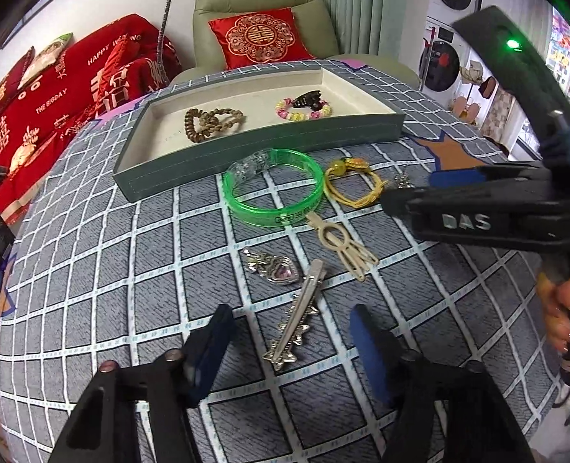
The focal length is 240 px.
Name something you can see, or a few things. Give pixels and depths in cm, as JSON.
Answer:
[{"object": "silver hair clip", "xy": [294, 317], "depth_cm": 11.6}]

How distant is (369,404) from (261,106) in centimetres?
32.7

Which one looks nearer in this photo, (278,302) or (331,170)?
(278,302)

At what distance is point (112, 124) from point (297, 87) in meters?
0.35

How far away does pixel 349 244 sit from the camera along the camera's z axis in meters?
0.15

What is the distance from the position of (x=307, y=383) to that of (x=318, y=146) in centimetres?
19.1

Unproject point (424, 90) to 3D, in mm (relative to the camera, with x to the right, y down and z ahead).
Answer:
(1120, -1187, 1439)

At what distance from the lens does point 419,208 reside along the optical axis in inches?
3.70

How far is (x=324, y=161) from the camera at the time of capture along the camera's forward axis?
0.662 feet

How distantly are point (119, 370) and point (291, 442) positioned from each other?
0.09 meters

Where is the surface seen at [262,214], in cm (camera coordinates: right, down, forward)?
(-1.5, -1.1, 15.3)

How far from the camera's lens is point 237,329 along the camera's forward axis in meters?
0.12

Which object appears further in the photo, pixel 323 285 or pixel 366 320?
pixel 323 285

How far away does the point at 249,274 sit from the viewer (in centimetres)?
14.0

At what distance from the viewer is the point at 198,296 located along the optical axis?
0.13 meters

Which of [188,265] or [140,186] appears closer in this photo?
[188,265]

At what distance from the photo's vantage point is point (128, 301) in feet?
0.42

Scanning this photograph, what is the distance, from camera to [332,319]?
120 mm
